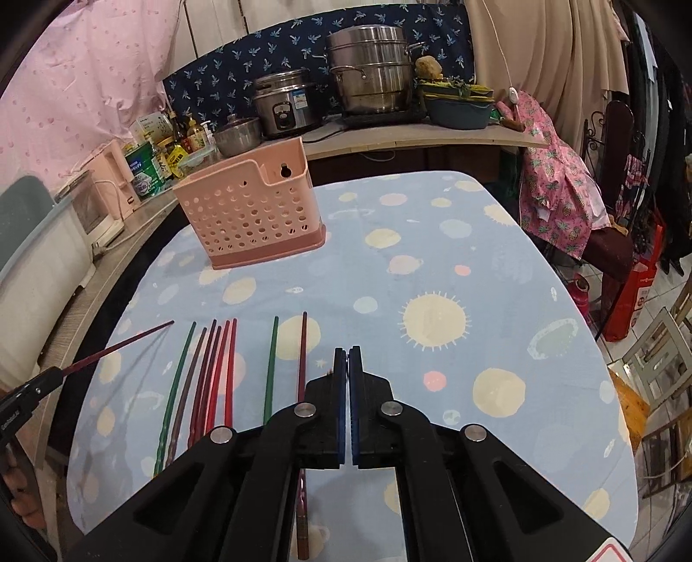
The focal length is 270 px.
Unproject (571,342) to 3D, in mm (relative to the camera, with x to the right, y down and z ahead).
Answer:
(218, 51, 191)

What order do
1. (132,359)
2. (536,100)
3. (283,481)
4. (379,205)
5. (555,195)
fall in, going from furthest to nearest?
1. (536,100)
2. (555,195)
3. (379,205)
4. (132,359)
5. (283,481)

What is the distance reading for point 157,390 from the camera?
0.24 metres

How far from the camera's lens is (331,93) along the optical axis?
97.7 centimetres

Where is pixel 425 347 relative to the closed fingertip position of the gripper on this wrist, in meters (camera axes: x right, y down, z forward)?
(0.068, 0.015, 0.101)

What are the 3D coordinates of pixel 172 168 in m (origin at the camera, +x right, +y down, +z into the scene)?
(-0.725, -0.501, 0.845)

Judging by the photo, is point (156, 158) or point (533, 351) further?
point (156, 158)

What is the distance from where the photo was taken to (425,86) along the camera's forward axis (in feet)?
2.04

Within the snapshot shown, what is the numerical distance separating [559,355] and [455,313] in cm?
11.7

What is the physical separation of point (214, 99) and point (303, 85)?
549 millimetres

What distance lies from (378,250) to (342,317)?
0.364 ft

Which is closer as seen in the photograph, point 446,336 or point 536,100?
point 446,336

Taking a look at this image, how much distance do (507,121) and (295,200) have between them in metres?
0.87

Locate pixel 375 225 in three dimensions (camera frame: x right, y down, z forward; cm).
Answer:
(4.0, -9.5, 38.2)

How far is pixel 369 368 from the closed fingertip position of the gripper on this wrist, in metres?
0.10

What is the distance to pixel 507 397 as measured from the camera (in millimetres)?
178

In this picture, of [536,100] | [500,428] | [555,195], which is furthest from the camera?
[536,100]

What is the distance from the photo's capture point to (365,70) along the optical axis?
1.997 ft

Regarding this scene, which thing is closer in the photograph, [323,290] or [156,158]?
[323,290]

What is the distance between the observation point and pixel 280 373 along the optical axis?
0.24 metres

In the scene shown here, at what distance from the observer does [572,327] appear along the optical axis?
0.20 m

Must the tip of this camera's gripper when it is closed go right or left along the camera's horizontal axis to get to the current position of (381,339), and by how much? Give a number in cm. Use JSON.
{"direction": "right", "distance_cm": 3.0}

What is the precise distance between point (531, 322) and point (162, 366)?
16.58 inches

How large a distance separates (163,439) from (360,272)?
0.30m

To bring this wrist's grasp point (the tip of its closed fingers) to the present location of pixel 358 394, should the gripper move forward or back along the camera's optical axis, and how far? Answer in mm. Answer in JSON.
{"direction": "back", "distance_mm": 41}

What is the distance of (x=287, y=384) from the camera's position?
0.755ft

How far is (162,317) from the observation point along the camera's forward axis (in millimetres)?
331
